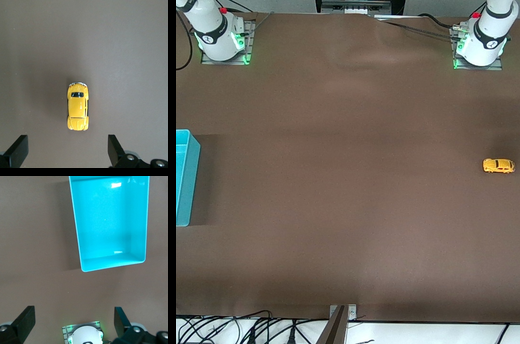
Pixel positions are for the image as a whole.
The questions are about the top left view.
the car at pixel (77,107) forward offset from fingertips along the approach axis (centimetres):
11.2
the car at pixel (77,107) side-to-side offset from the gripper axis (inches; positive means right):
+0.5
